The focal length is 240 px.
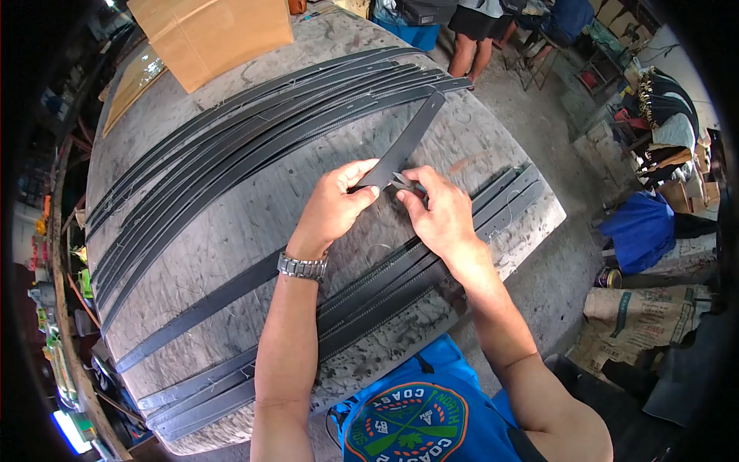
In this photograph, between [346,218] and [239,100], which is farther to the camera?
[239,100]

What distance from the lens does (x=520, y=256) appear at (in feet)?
1.244

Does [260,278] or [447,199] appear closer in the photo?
[447,199]

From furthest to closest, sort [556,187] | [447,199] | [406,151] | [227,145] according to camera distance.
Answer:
[556,187], [227,145], [406,151], [447,199]

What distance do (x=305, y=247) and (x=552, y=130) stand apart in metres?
2.027

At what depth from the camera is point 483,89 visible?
52.65 inches

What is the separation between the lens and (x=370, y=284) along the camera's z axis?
0.343 metres

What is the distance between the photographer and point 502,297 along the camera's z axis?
0.936ft

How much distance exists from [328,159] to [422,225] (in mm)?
211

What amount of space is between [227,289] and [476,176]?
1.584ft

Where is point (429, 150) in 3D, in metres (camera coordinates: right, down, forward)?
(0.101, -0.166, 0.398)

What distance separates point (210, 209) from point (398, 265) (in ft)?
1.155

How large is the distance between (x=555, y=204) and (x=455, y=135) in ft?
0.861

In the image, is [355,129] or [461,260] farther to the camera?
[355,129]

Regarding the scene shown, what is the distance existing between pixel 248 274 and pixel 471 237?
0.341m

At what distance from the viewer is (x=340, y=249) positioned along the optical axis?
363 mm

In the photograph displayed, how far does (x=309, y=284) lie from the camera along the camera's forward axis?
279 millimetres

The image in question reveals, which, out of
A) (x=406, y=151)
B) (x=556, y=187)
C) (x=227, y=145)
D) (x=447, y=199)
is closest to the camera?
(x=447, y=199)

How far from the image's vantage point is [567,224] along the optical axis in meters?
1.166

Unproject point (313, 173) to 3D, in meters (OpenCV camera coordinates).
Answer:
(-0.103, -0.116, 0.383)

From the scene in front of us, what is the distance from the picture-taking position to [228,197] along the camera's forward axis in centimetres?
36.6

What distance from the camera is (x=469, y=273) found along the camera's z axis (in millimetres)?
276

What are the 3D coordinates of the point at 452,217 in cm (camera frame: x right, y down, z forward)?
(9.5, -3.0, 27.3)
